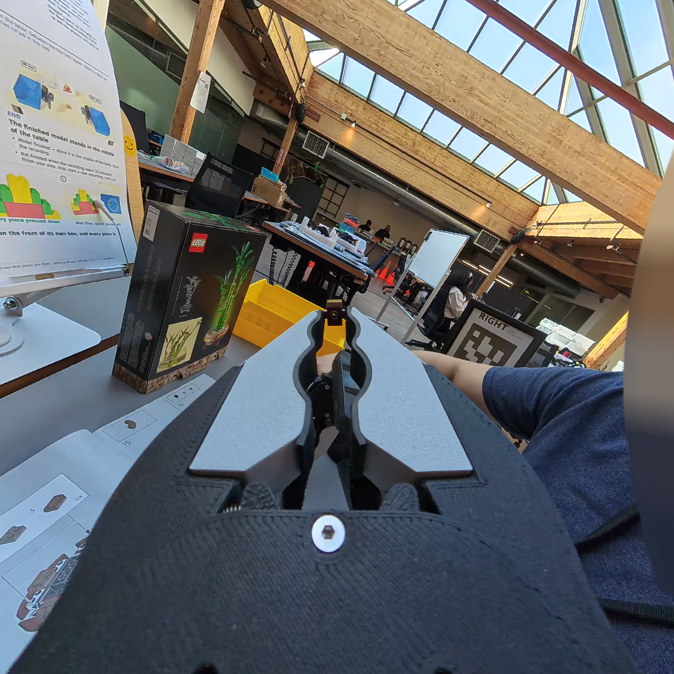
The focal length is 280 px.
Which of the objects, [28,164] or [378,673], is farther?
[28,164]

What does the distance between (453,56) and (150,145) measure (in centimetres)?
490.0

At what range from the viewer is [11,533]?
237 millimetres

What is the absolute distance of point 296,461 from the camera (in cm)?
7.2

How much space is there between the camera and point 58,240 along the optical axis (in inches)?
12.96

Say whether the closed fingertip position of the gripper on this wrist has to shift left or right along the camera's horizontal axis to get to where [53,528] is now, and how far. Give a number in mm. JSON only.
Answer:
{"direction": "left", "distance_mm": 250}

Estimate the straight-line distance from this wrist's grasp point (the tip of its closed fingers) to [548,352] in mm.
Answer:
2602

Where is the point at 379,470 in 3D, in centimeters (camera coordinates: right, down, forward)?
(1.0, 3.3, 7.0)

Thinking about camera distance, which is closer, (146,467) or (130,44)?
(146,467)

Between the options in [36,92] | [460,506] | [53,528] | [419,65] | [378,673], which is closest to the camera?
[378,673]

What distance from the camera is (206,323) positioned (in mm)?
465

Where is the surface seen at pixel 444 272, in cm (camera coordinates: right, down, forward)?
(112.8, -67.7, 297.4)

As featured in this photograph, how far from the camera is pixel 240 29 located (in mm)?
4806

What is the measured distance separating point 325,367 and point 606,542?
36.5cm

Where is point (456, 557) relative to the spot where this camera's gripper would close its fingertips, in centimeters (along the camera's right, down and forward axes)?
(2.1, 5.1, -10.6)

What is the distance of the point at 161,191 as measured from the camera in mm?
2684

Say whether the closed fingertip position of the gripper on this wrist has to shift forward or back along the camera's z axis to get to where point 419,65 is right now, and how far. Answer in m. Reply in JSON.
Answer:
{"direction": "forward", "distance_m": 3.391}

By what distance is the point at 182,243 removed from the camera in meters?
0.336

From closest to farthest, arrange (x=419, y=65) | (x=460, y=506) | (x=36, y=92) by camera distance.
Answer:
(x=460, y=506), (x=36, y=92), (x=419, y=65)

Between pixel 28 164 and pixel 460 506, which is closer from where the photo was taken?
pixel 460 506

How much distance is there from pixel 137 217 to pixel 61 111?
14.4 centimetres

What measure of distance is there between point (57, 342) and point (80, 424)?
0.547ft

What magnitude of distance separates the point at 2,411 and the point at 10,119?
0.983 ft

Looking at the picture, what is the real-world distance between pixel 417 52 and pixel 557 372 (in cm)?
476.6

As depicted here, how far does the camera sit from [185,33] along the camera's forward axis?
4.833 m

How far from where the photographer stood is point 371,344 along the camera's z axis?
0.348 ft

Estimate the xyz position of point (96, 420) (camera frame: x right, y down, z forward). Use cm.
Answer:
(-29.9, 10.4, 35.2)
